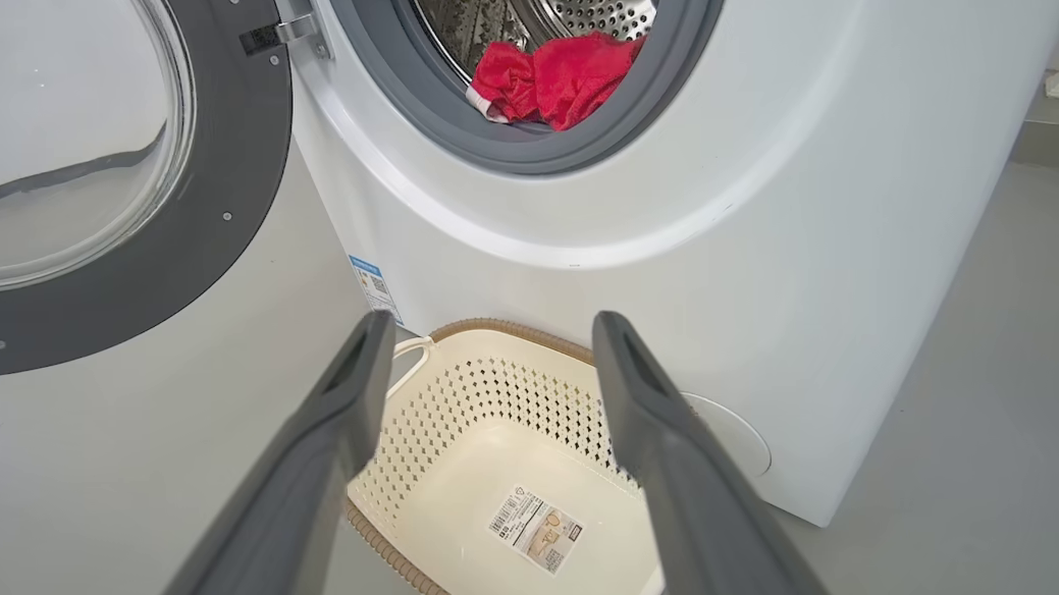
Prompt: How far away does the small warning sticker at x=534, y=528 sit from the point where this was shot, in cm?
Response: approximately 49.2 centimeters

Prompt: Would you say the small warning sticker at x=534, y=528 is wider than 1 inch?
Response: yep

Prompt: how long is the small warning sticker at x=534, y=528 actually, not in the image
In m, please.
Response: approximately 0.080 meters

